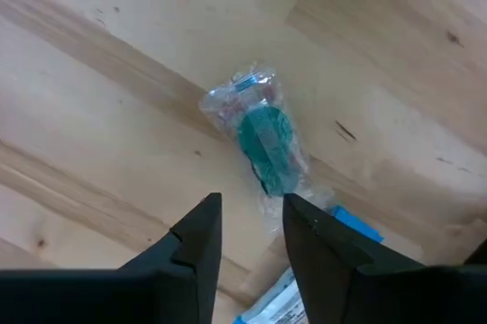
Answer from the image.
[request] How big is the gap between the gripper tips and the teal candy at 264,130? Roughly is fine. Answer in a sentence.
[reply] The teal candy at 264,130 sits 0.04 meters from the gripper's fingertips.
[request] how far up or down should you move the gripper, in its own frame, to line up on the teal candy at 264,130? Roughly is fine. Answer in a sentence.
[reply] The TCP, moving up or down in the end effector's frame to center on the teal candy at 264,130, needs to go 0.02 meters up.
